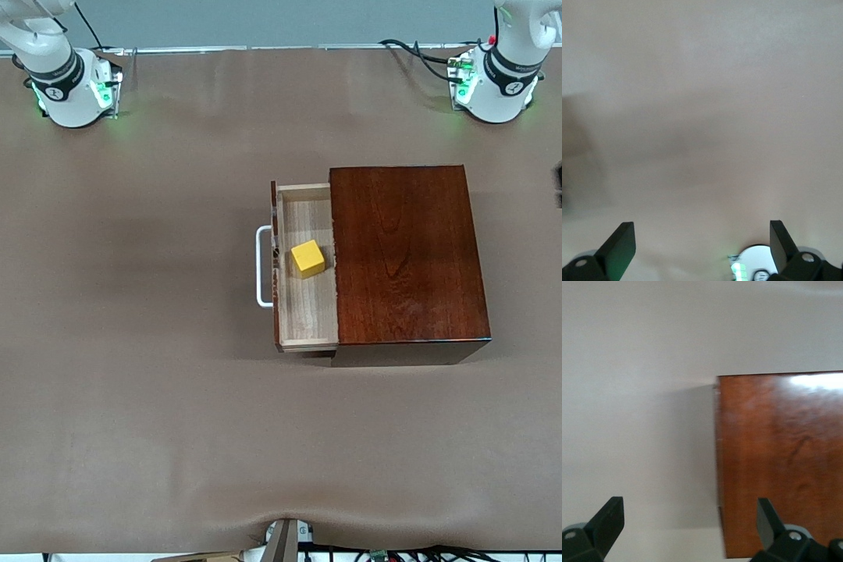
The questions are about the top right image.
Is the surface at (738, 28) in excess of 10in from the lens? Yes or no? yes
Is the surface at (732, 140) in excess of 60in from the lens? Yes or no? no
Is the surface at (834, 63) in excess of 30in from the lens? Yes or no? no
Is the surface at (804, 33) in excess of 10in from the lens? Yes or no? yes
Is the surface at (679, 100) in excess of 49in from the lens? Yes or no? no
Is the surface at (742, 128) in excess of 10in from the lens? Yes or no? yes
